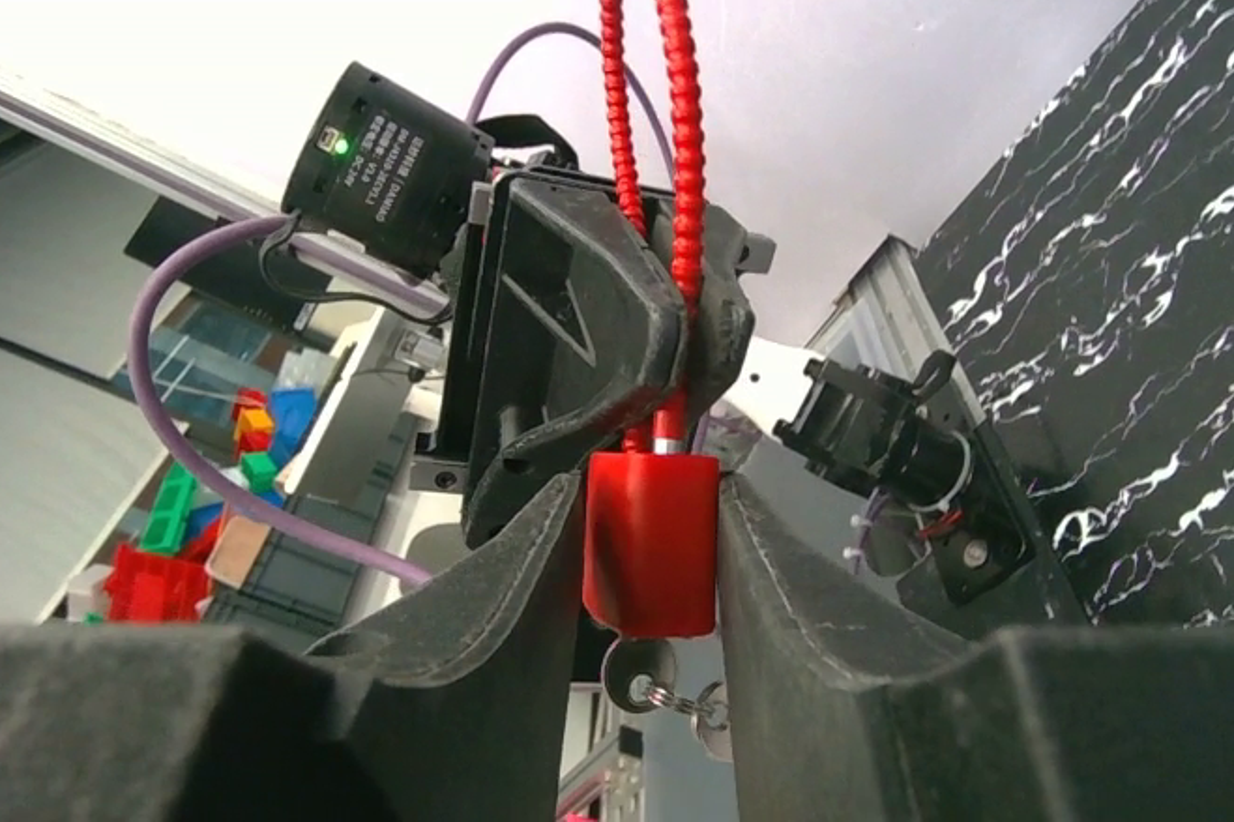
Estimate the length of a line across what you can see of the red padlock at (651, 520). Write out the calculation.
Real size ≈ 3.0 cm
Edge pixels: (647, 638), (654, 454)
Apparent size = √((654 - 647)² + (638 - 454)²) = 184 px
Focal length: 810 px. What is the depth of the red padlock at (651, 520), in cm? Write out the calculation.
Distance from the camera = focal length × real size / apparent size = 810 × 3.0 / 184 = 13.2 cm
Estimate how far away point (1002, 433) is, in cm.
58.6
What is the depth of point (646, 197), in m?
0.192
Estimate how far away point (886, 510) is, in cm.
66.2
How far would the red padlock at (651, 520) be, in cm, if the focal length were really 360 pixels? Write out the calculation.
Distance from the camera = focal length × real size / apparent size = 360 × 3.0 / 184 = 5.9 cm
